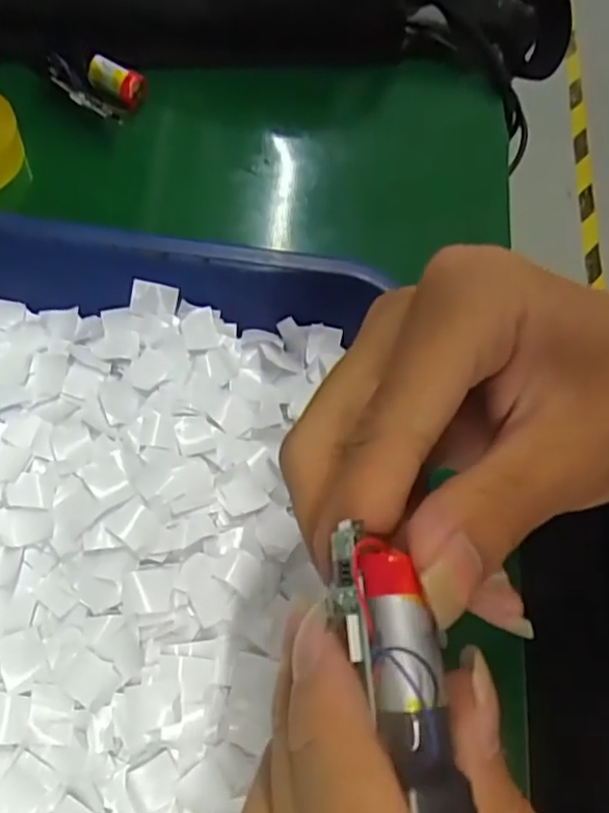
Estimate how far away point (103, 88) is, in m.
0.329
